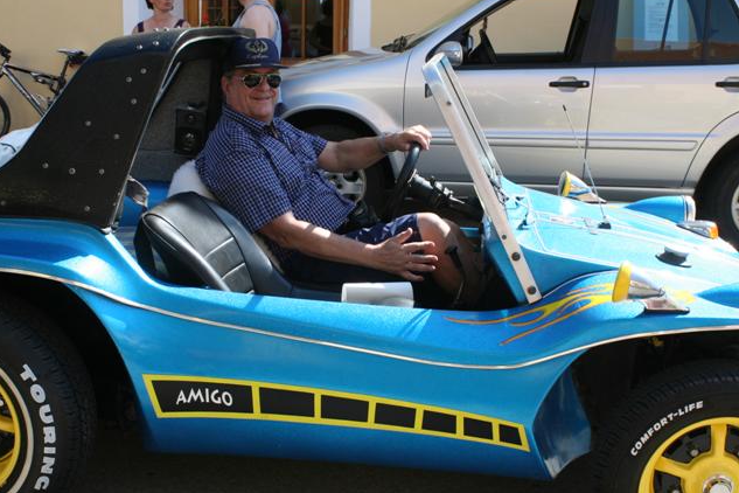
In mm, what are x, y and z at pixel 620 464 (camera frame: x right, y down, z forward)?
(727, 631, 2931)

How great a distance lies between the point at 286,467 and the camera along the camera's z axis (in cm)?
375

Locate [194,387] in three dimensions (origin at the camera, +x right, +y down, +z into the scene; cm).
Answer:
(-53, 43, 307)

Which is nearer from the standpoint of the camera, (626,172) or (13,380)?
(13,380)

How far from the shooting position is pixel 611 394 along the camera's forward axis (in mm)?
3381

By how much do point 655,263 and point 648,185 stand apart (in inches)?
158

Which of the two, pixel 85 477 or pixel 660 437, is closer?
pixel 660 437

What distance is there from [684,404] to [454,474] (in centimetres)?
110

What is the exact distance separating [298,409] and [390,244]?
793 millimetres

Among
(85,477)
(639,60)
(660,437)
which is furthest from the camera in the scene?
(639,60)

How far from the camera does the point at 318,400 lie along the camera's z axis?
9.93 ft

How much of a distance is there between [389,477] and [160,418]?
0.98m

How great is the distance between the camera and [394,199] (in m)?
4.16

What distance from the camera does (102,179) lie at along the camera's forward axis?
317cm

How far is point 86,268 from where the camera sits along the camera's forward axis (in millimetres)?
3052

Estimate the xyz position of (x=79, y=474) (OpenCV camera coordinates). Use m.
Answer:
(-0.91, 0.72, 3.17)

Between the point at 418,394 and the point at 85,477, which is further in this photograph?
the point at 85,477

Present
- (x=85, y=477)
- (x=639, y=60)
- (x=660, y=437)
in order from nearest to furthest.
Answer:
(x=660, y=437) → (x=85, y=477) → (x=639, y=60)

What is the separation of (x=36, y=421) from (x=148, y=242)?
2.27 feet

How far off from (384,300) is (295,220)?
64 cm

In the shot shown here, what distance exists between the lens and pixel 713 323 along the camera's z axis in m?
2.90

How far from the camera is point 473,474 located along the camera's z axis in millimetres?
3762

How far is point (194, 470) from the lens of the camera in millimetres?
3721
